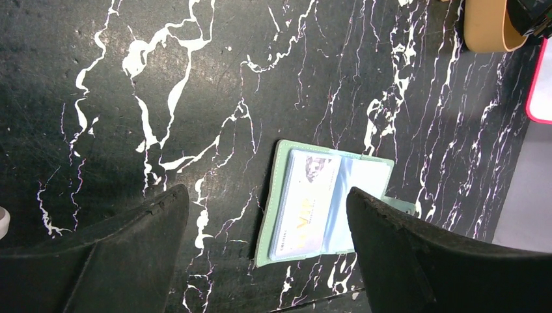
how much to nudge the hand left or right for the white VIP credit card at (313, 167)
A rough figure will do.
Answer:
Right 4 cm
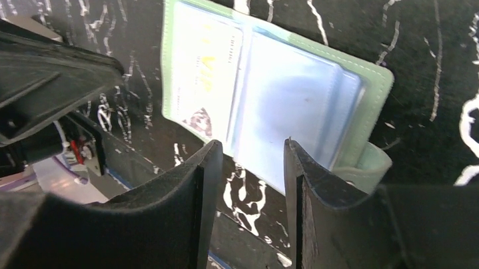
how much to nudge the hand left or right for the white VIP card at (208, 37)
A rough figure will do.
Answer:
Left 3 cm
